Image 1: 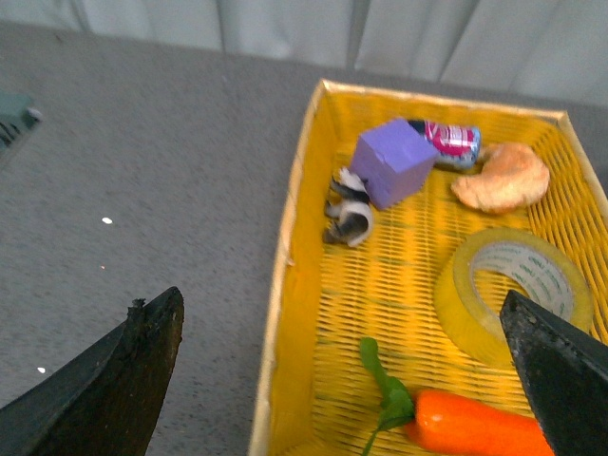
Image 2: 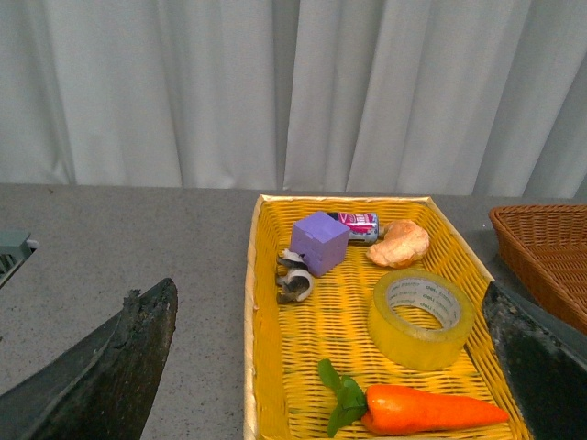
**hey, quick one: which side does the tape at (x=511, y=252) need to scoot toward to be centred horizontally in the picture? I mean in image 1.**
left

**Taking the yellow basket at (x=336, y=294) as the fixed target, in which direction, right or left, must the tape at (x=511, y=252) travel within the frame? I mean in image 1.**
left

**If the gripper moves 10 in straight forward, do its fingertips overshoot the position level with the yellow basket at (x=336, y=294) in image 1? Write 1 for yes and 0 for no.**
1

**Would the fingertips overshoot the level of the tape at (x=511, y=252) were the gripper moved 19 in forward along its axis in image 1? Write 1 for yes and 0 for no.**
1

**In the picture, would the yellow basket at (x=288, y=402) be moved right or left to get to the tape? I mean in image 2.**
right

